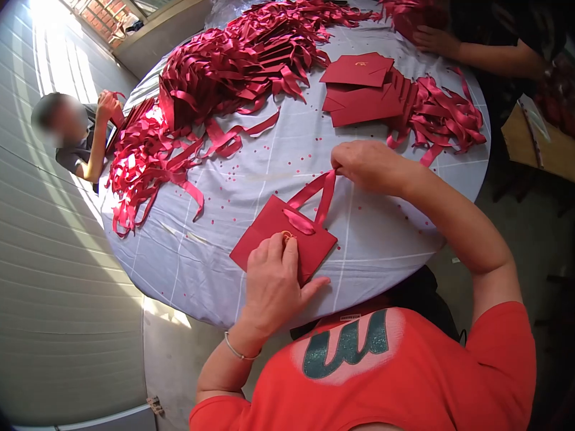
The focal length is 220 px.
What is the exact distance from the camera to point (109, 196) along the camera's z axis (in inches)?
22.67

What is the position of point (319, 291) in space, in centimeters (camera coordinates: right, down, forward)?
(5.0, 11.6, 32.2)

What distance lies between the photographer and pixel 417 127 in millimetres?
363

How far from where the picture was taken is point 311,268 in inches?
13.64

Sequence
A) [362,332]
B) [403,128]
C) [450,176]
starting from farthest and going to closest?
1. [403,128]
2. [450,176]
3. [362,332]

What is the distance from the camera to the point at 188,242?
427 mm

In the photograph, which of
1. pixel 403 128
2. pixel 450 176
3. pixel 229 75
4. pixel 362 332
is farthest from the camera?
pixel 229 75

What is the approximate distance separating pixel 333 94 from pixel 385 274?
14.08 inches

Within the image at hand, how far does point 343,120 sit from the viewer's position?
388 mm

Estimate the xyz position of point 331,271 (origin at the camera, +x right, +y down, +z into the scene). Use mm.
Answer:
(70, 90, 342)

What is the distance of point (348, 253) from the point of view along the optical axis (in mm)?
346

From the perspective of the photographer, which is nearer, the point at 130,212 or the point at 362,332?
the point at 362,332

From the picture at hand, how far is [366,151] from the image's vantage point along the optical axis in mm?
277

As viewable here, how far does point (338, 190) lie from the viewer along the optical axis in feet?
1.237

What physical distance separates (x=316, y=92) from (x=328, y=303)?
44.4 centimetres

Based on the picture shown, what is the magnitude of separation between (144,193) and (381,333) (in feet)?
1.993

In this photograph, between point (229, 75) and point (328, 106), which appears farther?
point (229, 75)

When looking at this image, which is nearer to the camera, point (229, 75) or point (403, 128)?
point (403, 128)

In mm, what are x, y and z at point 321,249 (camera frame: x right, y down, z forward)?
(55, 55, 352)

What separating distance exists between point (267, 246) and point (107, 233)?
22.39 inches

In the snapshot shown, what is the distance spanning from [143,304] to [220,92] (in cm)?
177.0

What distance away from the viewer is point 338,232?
357 mm

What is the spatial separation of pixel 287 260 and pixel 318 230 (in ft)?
0.262
